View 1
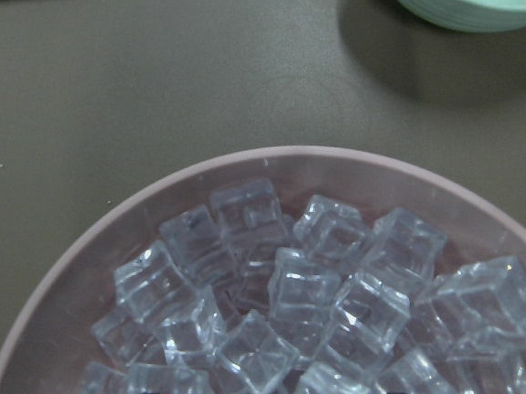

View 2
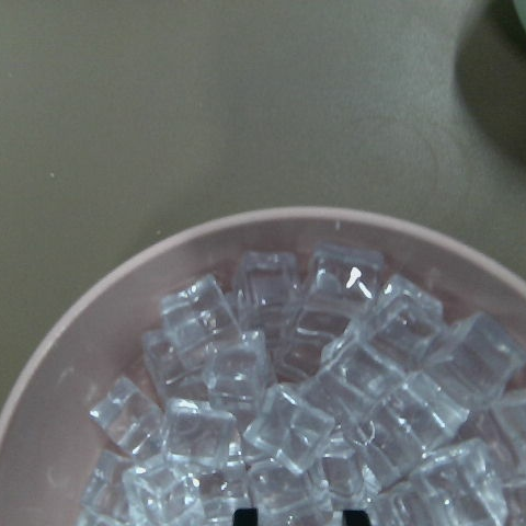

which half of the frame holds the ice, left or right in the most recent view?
left
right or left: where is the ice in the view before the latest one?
left
